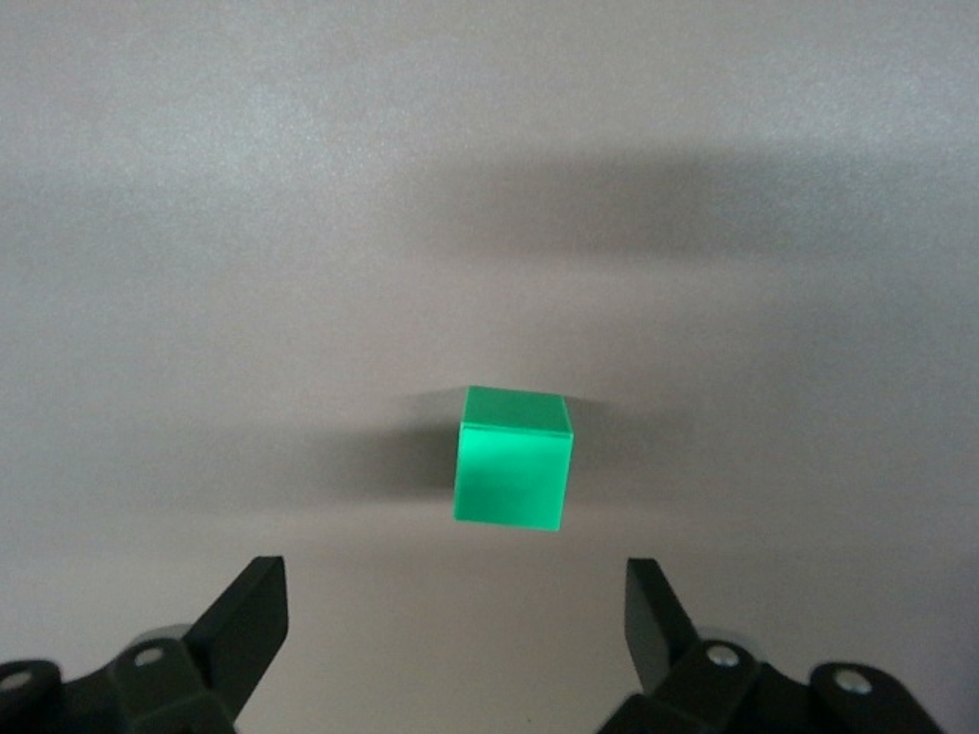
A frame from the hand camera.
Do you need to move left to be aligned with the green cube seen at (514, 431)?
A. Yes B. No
B.
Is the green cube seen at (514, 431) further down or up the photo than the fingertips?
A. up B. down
A.
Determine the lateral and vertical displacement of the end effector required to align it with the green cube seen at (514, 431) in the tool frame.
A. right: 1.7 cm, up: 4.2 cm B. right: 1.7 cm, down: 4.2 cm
A.
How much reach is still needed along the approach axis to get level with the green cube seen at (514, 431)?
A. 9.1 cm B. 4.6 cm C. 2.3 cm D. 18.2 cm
C.
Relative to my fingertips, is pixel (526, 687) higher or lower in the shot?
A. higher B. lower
B.
